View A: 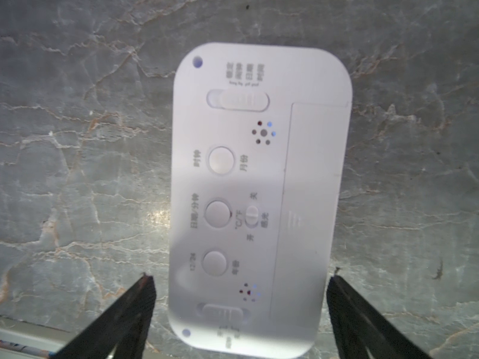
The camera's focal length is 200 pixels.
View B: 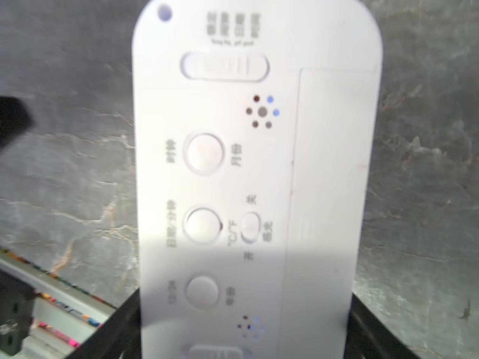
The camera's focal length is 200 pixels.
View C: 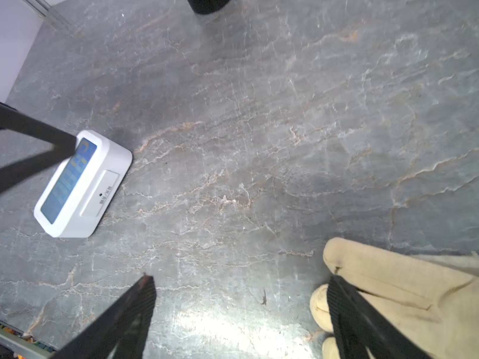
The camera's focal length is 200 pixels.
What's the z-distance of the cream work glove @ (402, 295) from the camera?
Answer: The depth is 16.2 centimeters.
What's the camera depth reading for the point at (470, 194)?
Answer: The point at (470, 194) sits about 17.6 centimeters away.
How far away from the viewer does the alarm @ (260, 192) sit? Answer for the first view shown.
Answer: Somewhere near 9.1 centimeters.
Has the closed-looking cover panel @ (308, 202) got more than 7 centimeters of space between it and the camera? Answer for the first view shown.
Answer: Yep
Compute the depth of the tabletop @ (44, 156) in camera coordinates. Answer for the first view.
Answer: About 14.5 centimeters.
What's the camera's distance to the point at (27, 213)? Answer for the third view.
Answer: It's roughly 36.0 centimeters from the lens.
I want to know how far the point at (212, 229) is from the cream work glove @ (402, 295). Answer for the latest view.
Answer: My estimate is 18.3 centimeters.
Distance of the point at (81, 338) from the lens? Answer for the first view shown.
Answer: Somewhere near 6.5 centimeters.
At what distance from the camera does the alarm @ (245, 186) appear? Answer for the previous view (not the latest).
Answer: 6.6 centimeters or so.
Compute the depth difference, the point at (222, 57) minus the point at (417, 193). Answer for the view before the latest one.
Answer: -7.5 centimeters, approximately.
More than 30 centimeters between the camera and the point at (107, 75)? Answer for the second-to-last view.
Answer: Nope
